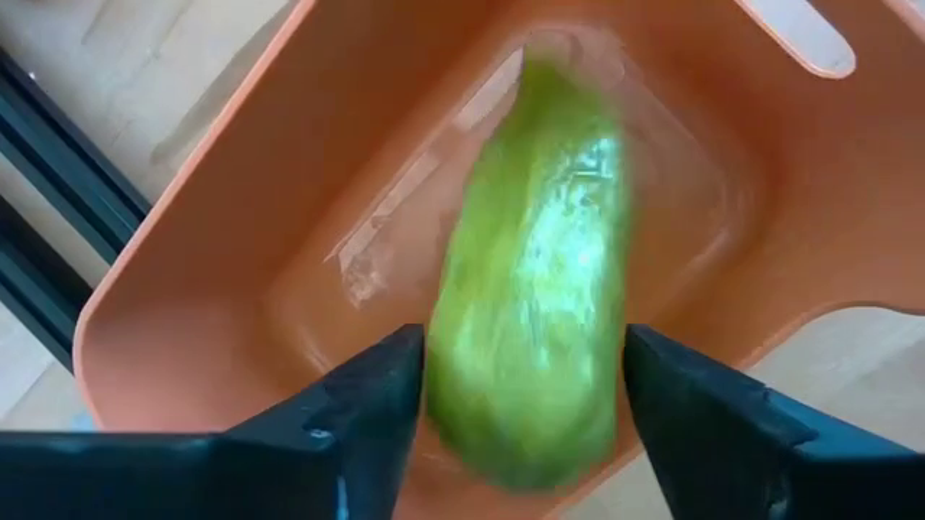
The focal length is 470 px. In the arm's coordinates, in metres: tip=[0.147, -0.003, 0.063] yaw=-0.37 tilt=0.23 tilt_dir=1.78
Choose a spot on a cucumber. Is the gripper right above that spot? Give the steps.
Cucumber: at (525, 331)
Going straight down, the gripper lands at: (509, 346)
Gap right in the image ≈ 0.003 m
Gap up in the image ≈ 0.009 m
Image right, in the arm's axes = (cos(yaw), sin(yaw)) = (cos(-0.37), sin(-0.37)) = (0.932, -0.362)
Image up, in the arm's axes = (-sin(yaw), cos(yaw)) = (0.362, 0.932)
Move = gap right × image right + gap up × image up = 0.003 × (0.932, -0.362) + 0.009 × (0.362, 0.932) = (0.006, 0.007) m
Target = tip + move = (0.147, -0.003) + (0.006, 0.007) = (0.153, 0.004) m
Distance to move = √(0.006² + 0.007²) = 0.009 m
Lined up (within 0.02 m)? 0.009 < 0.02, so yes
